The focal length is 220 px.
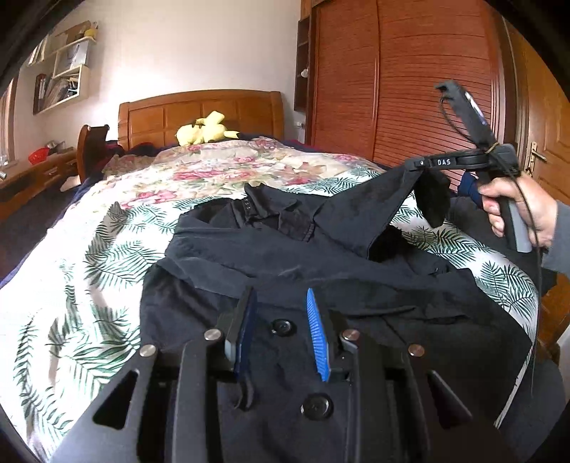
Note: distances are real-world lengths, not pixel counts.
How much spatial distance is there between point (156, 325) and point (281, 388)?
148 mm

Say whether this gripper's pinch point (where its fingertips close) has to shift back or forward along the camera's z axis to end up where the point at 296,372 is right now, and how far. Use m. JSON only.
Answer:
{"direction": "forward", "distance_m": 0.034}

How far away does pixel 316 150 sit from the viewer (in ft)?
4.59

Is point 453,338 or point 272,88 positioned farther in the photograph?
point 272,88

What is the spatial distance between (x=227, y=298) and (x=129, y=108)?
1.89 m

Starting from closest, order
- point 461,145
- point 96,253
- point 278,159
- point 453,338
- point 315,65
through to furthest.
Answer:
1. point 453,338
2. point 96,253
3. point 461,145
4. point 278,159
5. point 315,65

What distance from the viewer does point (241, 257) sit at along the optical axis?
336mm

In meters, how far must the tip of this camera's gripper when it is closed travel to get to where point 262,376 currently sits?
0.09

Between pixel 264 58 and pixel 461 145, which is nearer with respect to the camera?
pixel 461 145

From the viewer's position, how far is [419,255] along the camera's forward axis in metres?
0.34

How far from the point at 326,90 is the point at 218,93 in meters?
0.89

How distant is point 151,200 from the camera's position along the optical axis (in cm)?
58.3

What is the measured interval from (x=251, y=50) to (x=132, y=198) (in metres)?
1.80

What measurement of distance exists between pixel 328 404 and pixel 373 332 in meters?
0.10

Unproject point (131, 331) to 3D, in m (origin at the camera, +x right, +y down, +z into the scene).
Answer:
(-0.179, 0.112, 0.195)

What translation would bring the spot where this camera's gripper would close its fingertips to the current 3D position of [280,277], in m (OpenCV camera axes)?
(-0.004, 0.023, 0.171)

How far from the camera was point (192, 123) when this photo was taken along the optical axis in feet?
4.78

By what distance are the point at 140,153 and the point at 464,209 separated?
1765 mm

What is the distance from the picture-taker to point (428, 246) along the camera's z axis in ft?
1.27

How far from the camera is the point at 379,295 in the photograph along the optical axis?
26.3 centimetres

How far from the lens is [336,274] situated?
31.0cm

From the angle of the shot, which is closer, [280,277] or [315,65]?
[280,277]

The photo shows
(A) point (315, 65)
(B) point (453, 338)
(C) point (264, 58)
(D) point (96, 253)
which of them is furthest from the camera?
(C) point (264, 58)

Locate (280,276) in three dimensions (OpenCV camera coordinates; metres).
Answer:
(-0.004, 0.056, 0.303)

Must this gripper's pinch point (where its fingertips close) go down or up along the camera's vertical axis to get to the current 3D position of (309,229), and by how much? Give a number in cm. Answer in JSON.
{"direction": "up", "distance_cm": 5.0}

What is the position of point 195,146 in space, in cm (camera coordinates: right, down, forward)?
(-61.1, -63.0, 135.3)

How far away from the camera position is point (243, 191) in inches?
26.44
